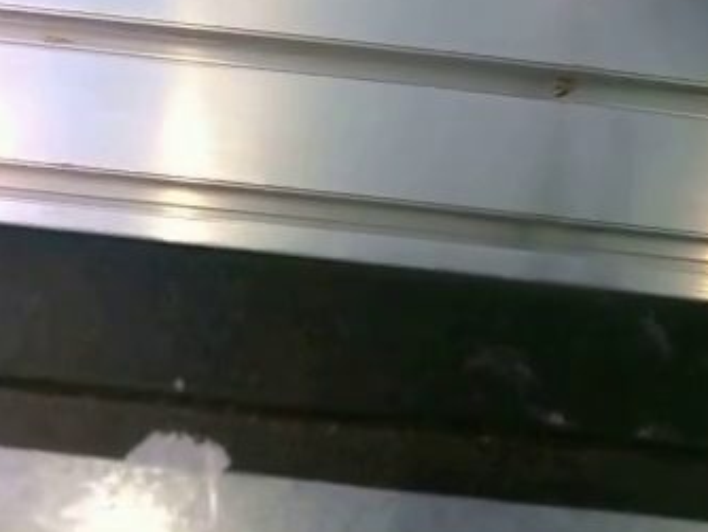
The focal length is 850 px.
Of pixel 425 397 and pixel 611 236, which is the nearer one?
pixel 425 397

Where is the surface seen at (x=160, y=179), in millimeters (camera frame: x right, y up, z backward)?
(-50, 22, -227)

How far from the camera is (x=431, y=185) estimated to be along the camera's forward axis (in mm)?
226

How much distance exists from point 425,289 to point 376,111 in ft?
0.619

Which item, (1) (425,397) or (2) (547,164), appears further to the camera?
(2) (547,164)

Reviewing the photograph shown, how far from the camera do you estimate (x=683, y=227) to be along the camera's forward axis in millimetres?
223

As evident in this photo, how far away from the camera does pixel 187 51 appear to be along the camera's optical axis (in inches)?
9.09

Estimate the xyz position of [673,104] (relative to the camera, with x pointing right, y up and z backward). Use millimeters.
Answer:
(86, 43, -229)

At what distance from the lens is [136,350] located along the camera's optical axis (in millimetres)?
45

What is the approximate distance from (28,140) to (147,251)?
0.653ft

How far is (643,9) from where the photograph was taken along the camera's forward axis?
230 millimetres

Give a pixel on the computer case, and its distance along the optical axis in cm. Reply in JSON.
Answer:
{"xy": [401, 528], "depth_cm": 4.4}

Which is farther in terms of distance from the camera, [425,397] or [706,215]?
[706,215]

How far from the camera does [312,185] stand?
0.226 m

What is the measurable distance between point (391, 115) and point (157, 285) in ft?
0.619

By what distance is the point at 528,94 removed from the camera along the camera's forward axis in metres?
0.230

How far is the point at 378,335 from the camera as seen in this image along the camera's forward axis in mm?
45
